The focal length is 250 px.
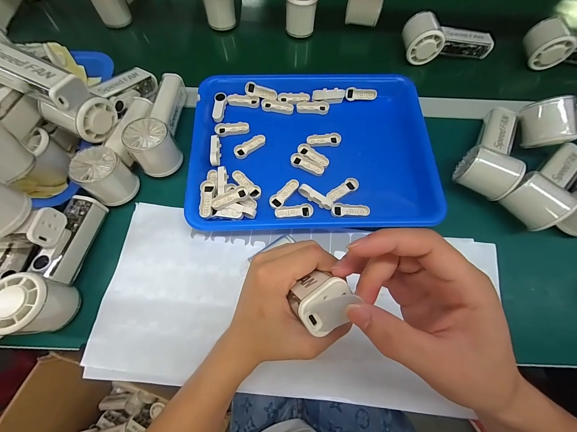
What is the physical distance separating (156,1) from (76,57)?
0.535 metres

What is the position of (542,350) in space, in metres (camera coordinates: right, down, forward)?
(0.355, 0.189, 0.346)

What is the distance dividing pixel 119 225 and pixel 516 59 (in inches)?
28.15

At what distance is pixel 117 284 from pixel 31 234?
0.326ft

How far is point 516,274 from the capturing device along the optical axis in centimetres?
36.3

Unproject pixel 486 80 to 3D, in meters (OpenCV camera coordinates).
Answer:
(0.393, -0.269, 0.493)

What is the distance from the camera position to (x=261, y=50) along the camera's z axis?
0.513 meters

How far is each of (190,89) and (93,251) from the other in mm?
281

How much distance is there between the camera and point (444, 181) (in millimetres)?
368

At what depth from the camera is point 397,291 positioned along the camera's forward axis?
19.3cm

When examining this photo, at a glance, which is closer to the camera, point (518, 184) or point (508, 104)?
point (518, 184)

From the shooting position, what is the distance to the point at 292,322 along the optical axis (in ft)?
0.587

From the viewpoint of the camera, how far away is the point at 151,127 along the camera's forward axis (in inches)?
12.45

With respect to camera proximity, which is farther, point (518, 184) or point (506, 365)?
point (518, 184)

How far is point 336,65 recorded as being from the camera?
51.6 cm

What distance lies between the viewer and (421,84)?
500 millimetres

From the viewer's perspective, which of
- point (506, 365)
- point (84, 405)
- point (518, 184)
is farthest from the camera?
point (84, 405)

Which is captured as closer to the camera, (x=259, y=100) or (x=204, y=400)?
(x=204, y=400)

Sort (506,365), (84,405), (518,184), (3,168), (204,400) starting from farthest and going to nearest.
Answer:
(84,405), (518,184), (3,168), (204,400), (506,365)

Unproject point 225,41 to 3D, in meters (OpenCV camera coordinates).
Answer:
(-0.124, -0.347, 0.493)

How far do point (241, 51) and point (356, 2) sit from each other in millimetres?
234

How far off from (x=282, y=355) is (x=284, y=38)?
0.554m

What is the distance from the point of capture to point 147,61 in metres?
0.529
